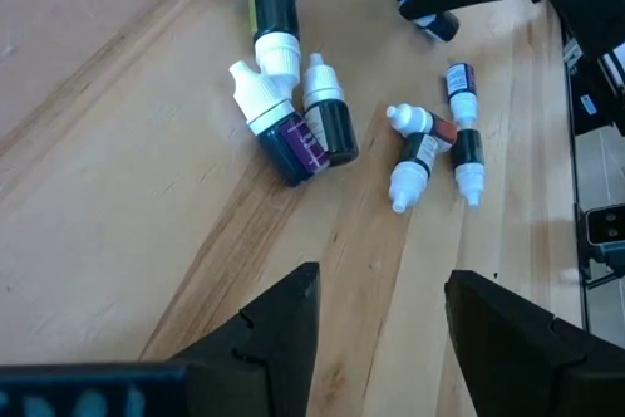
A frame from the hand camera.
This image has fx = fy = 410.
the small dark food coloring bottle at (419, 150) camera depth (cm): 16.4
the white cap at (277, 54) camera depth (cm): 12.5
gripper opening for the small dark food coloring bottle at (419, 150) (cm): 1.3
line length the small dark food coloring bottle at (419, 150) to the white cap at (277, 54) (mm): 68
